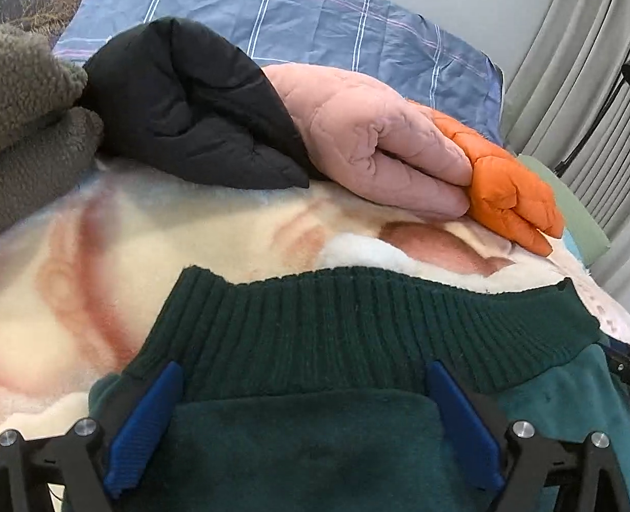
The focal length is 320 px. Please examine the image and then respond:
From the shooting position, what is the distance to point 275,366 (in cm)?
11.6

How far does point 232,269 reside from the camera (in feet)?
0.61

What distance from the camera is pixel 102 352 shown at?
0.12m

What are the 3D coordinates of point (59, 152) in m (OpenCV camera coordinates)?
(-0.171, -0.076, 0.154)

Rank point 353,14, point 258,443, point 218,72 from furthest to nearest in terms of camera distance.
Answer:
point 353,14
point 218,72
point 258,443

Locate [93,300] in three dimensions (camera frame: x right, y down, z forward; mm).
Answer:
(-116, 21, 135)

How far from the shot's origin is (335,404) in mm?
102

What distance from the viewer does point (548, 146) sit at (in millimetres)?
1113

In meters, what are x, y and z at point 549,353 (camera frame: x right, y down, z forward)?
(0.145, 0.055, 0.146)

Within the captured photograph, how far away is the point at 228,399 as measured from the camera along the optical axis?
0.333 ft

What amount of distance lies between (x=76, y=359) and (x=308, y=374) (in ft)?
0.35

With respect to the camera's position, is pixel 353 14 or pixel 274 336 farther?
pixel 353 14

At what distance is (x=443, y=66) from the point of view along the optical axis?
92.5cm

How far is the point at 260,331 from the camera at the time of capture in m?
0.13

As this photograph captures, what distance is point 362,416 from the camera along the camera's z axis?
9.8cm

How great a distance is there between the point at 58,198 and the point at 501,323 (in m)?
0.30

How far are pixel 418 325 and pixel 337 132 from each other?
6.64 inches

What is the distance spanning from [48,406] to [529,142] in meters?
1.73

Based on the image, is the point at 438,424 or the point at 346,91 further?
the point at 346,91

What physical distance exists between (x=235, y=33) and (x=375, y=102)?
714mm

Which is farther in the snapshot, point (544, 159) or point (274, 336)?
point (544, 159)

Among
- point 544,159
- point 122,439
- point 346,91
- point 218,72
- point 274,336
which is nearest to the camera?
point 122,439
